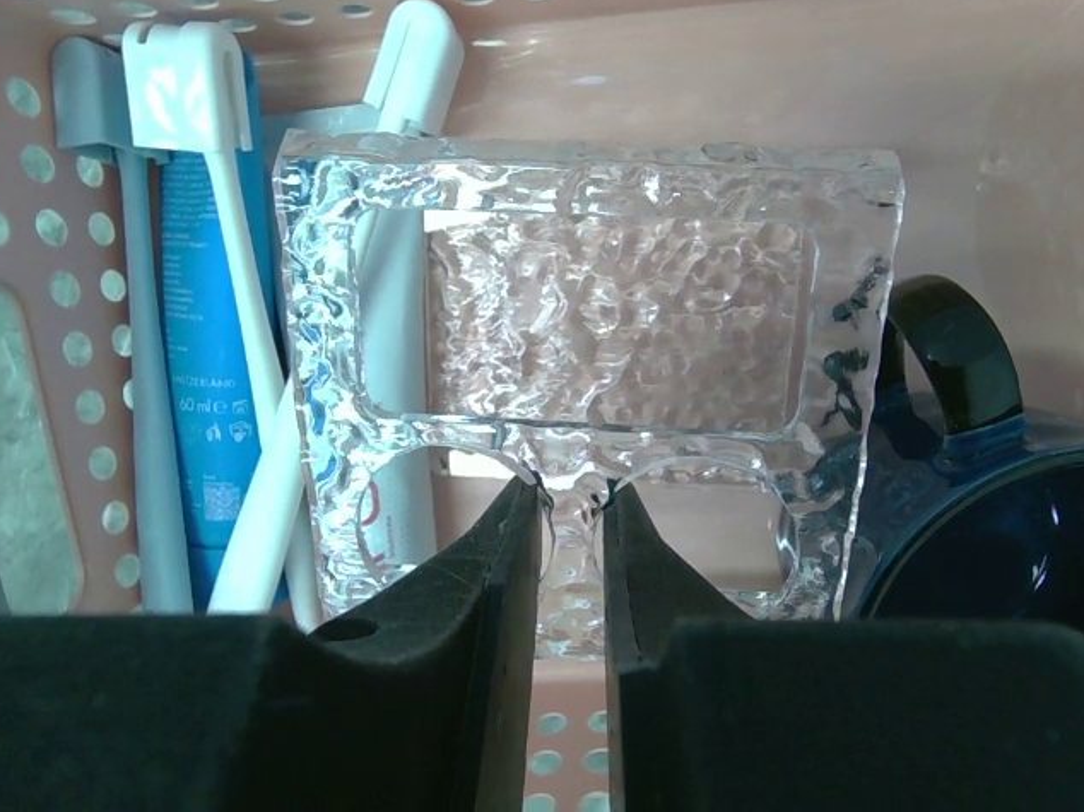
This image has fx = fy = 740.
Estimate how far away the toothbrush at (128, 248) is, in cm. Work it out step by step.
Real size: about 13.4 cm
Endpoints: (90, 42), (189, 578)
Size in pixels = sqrt((189 - 90)^2 + (578 - 42)^2) = 545 px
Depth = focal length * real size / size in pixels = 740 * 13.4 / 545 = 18.2 cm
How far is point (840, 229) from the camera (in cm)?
12.1
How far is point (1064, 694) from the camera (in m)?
0.031
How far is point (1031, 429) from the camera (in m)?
0.142
